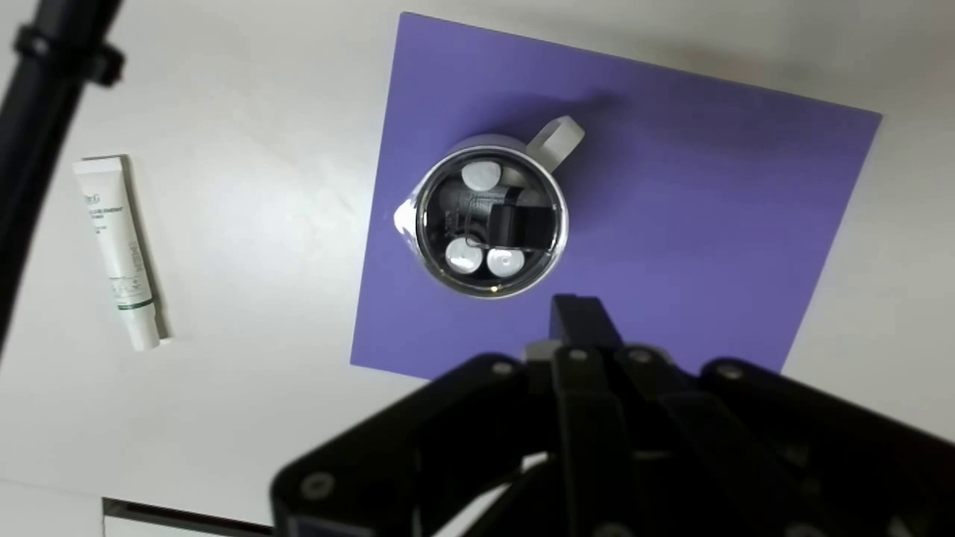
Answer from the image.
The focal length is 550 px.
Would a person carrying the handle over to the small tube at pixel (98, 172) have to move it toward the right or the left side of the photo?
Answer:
Left.
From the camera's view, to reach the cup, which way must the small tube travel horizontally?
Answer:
Right.
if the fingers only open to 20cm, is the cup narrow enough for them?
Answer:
Yes.
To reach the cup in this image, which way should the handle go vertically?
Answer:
Down.
